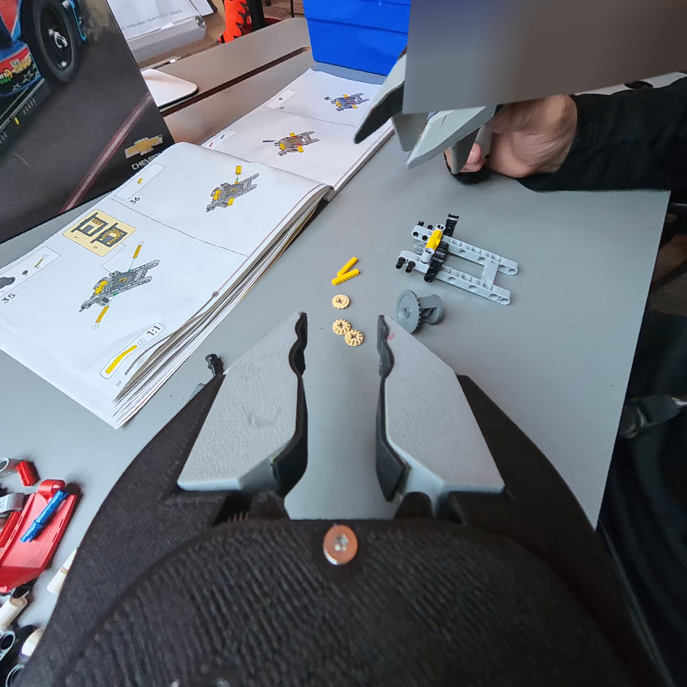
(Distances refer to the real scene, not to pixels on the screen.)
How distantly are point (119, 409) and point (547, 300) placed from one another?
0.300 metres

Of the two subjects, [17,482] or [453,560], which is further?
[17,482]

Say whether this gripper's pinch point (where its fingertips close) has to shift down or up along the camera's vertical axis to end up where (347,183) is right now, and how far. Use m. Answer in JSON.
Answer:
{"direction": "up", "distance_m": 0.153}

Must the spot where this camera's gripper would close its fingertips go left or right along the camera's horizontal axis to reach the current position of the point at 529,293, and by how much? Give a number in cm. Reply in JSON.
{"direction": "right", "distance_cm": 14.1}

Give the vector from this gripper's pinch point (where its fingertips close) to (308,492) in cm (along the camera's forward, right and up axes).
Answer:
(0.1, -1.8, -9.4)

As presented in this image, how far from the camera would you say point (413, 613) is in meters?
0.043

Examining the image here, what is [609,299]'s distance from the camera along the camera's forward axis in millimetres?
213

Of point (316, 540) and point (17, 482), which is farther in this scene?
point (17, 482)

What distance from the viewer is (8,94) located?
22.9cm

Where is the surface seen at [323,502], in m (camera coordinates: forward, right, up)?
(0.150, -0.011, -0.083)

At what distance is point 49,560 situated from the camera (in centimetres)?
14.0

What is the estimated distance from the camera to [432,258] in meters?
0.206

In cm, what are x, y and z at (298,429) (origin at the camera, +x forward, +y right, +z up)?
(7.5, -1.2, -2.2)

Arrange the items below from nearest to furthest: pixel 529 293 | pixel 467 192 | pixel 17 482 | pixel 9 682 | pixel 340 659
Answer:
1. pixel 340 659
2. pixel 9 682
3. pixel 17 482
4. pixel 529 293
5. pixel 467 192

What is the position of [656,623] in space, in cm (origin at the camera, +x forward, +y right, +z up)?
(19.1, 20.7, -18.5)

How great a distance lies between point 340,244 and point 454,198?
12.7 cm

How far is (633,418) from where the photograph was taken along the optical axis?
0.669 feet

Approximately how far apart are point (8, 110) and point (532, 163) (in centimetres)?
44.4

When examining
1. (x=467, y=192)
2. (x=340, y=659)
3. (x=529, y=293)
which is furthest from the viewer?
(x=467, y=192)

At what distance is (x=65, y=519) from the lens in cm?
14.6

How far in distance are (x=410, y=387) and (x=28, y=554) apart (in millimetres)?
201

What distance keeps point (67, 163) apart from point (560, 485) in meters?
0.425

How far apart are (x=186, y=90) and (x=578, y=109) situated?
0.512 metres

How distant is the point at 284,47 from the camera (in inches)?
21.22

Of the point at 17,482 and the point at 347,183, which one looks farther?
the point at 347,183

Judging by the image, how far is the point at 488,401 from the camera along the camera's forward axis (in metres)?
0.084

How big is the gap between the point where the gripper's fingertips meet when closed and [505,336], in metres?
0.122
